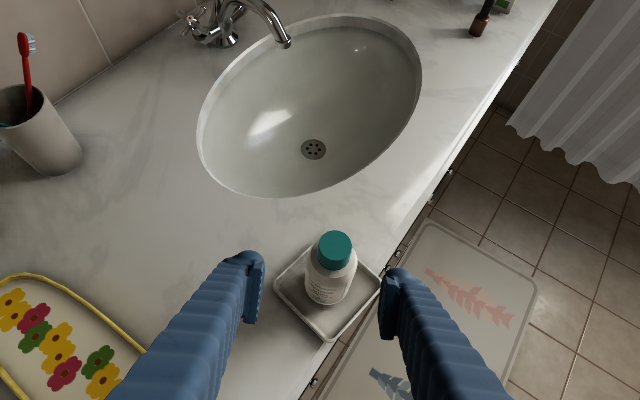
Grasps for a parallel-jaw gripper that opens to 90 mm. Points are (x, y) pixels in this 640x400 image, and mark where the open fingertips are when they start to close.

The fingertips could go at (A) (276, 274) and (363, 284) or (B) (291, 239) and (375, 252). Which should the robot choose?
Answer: B

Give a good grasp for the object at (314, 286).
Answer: [[298, 253], [364, 270]]

